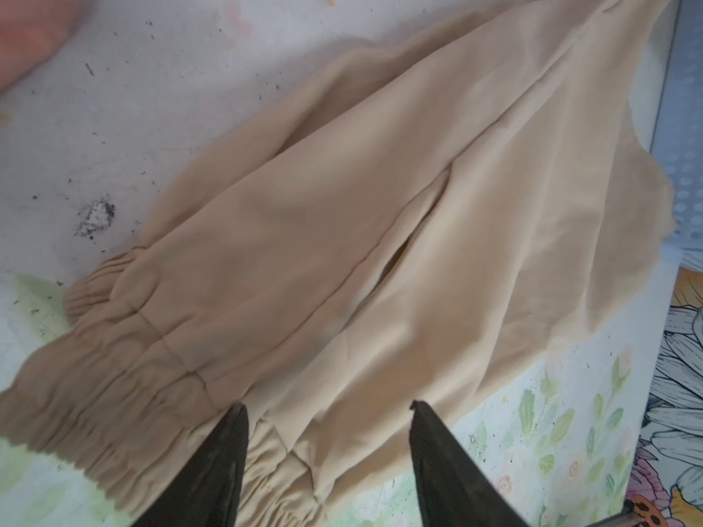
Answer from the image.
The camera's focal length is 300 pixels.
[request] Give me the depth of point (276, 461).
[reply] Somewhere near 0.143 m.
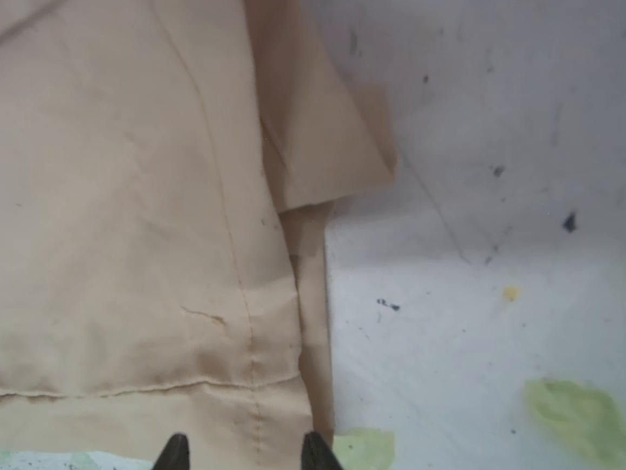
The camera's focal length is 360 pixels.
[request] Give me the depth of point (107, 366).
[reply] Somewhere near 0.146 m.
